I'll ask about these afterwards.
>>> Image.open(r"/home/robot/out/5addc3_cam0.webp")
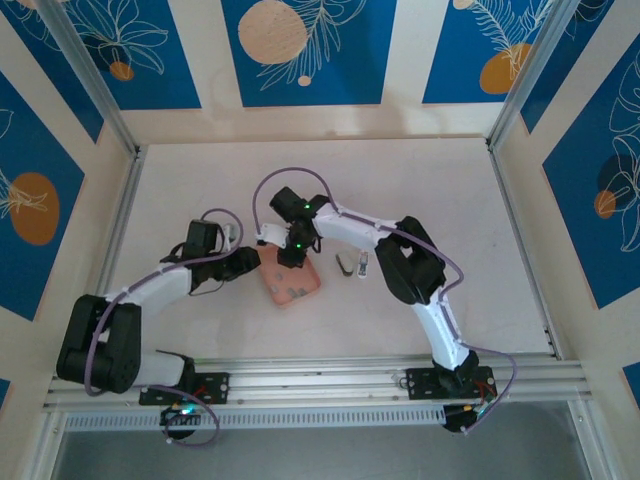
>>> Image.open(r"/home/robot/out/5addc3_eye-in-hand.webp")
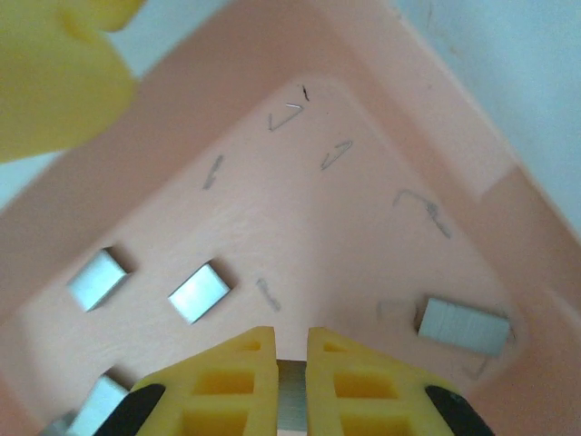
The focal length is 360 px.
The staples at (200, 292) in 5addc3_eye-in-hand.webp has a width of 0.012 m.
